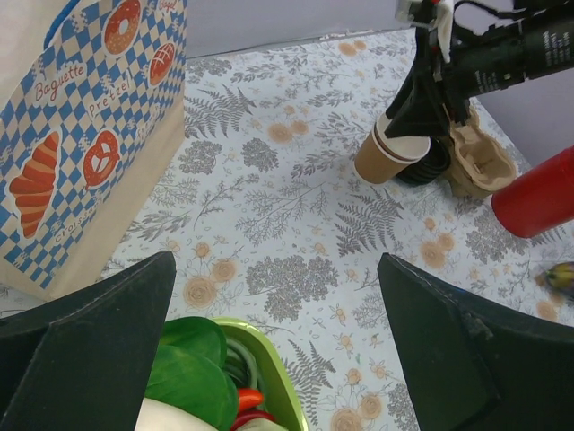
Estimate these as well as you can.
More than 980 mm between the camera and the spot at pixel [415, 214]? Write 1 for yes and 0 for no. 0
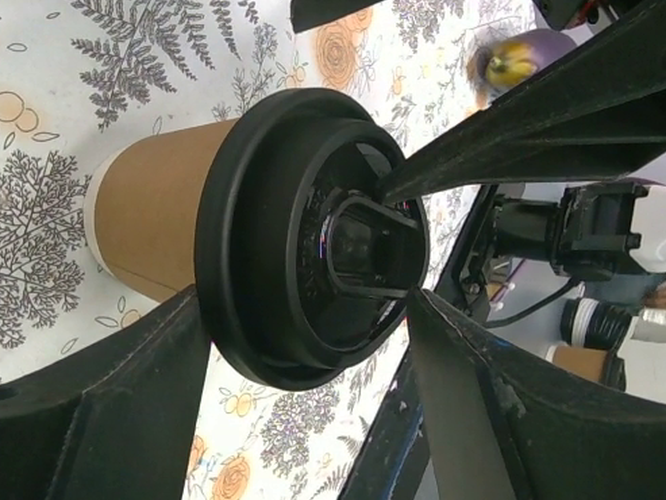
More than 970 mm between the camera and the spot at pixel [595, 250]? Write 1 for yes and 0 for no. 0
